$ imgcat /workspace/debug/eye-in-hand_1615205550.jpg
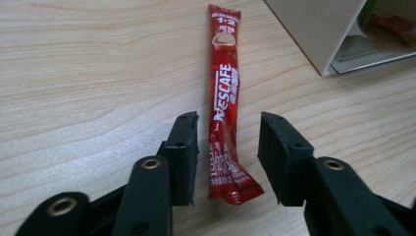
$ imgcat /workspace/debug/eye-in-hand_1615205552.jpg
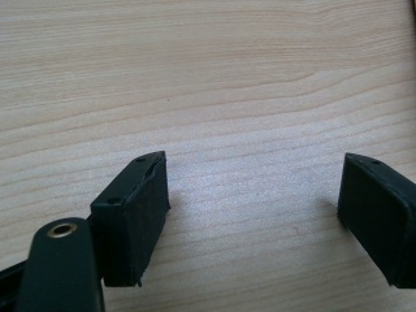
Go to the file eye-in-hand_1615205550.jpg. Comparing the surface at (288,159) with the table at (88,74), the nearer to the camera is the surface at (288,159).
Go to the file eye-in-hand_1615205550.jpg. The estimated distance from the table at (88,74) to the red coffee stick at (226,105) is 0.085 metres.
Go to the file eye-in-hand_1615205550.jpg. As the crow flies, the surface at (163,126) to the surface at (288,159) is 0.071 metres.
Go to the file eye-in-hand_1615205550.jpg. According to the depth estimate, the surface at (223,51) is 0.130 metres from the camera.
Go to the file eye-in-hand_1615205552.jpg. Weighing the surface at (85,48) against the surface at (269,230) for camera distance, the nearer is the surface at (269,230).
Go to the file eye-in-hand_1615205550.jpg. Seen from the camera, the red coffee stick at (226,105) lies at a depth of 0.109 metres.
